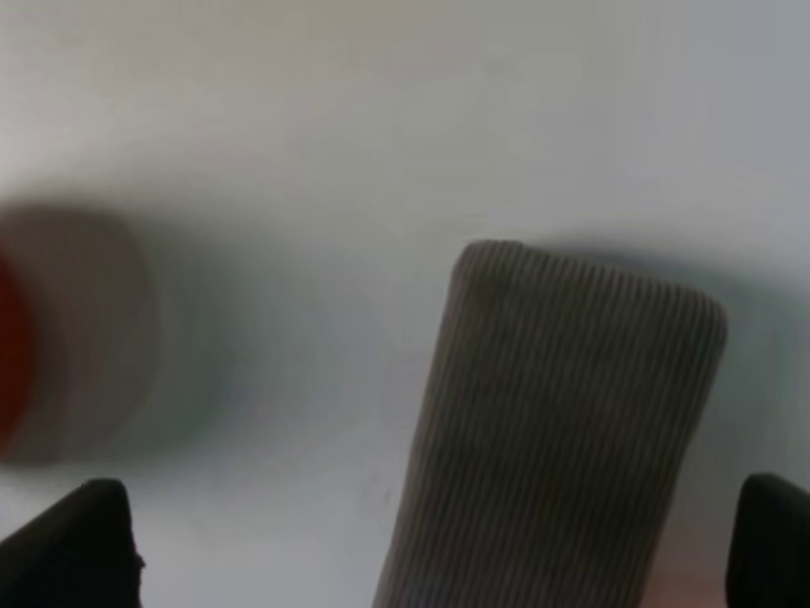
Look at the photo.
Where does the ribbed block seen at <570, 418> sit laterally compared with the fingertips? 3.2 centimeters to the right
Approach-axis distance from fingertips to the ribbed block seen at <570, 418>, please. 3.7 centimeters
